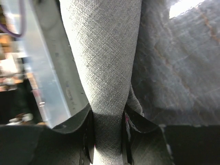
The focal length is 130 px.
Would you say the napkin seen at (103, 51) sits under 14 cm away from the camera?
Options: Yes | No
Yes
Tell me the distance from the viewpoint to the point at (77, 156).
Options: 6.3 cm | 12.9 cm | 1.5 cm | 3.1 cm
6.3 cm
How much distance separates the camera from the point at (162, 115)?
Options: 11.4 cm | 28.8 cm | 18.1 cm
11.4 cm
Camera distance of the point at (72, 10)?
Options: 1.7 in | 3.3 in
3.3 in
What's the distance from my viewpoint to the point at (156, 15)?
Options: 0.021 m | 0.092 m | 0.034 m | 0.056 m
0.092 m
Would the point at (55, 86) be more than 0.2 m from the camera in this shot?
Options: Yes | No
Yes
